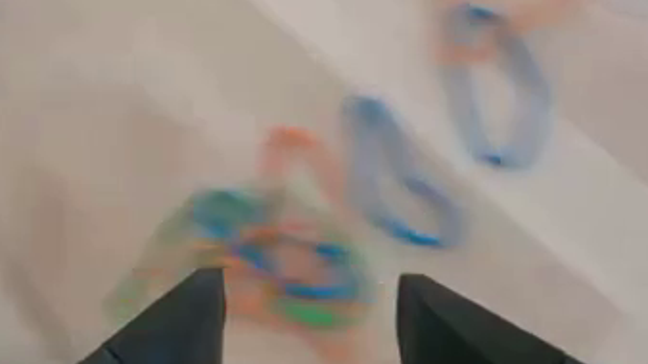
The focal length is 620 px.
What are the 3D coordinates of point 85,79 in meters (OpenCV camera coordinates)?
(-0.133, -0.057, 0.333)

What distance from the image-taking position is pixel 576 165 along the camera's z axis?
0.892 feet

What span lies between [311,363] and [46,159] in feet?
0.588

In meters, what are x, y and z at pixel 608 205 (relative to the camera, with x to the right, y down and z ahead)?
(0.114, 0.010, 0.265)

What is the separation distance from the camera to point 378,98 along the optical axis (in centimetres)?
29.7

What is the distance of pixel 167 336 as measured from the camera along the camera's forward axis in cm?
7.5

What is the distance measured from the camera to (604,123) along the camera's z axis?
275 millimetres

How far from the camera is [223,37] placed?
32.3cm

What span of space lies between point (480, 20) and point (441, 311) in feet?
0.772

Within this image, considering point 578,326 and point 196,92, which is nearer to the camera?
point 578,326

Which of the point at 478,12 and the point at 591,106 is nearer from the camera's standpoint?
the point at 591,106

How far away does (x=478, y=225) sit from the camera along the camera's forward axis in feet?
0.892

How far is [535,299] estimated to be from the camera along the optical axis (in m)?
0.259

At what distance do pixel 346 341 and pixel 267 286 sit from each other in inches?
1.68

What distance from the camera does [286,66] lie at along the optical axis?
31.1 centimetres

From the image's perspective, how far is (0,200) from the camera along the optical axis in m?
0.321

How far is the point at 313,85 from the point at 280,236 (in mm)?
76

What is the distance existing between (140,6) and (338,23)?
115 mm

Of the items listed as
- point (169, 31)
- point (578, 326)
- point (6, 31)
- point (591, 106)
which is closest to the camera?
point (578, 326)

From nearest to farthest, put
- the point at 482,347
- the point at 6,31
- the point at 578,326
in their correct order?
the point at 482,347, the point at 578,326, the point at 6,31

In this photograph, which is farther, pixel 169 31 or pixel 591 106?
pixel 169 31

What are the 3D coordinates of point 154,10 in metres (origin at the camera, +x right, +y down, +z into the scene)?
(-0.095, -0.095, 0.337)

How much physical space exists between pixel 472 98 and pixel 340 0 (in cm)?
8.4
